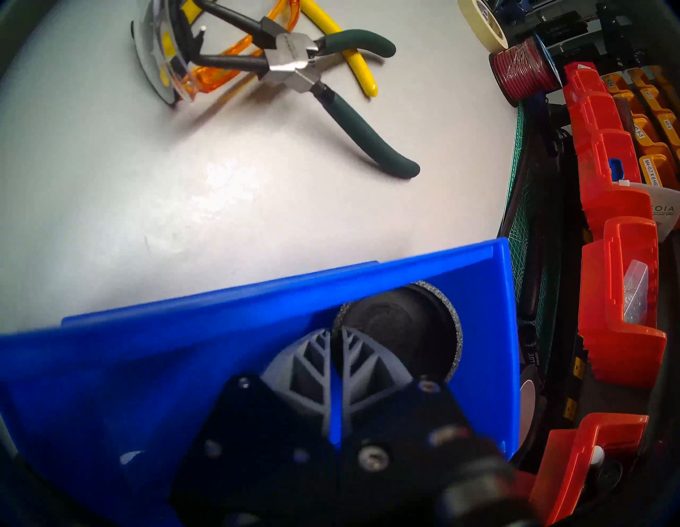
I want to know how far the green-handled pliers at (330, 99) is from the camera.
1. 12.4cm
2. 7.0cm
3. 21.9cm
1.
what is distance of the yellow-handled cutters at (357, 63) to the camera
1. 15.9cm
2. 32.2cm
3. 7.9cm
1.
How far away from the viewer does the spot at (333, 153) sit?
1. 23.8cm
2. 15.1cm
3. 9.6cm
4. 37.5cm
2.
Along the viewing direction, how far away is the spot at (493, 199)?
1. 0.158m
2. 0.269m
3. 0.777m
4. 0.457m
2.
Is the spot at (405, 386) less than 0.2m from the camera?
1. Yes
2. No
1.
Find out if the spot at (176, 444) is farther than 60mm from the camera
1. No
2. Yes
2.
